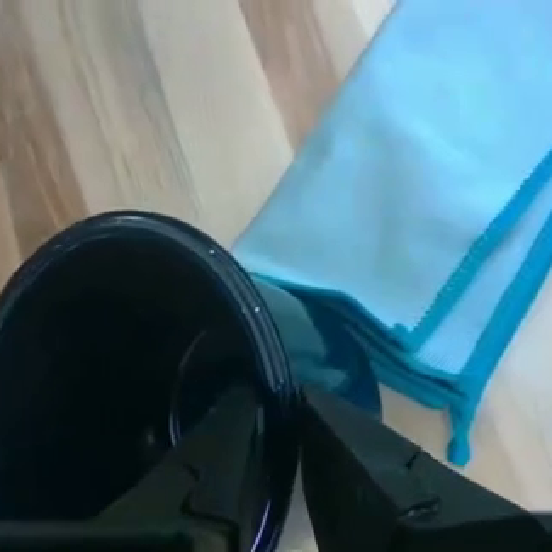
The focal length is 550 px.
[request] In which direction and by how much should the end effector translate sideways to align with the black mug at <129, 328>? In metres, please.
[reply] 0.038 metres to the left, more or less.
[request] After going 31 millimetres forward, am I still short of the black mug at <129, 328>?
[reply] Yes
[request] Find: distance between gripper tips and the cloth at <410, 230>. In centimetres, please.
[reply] About 11.4 centimetres straight-line.
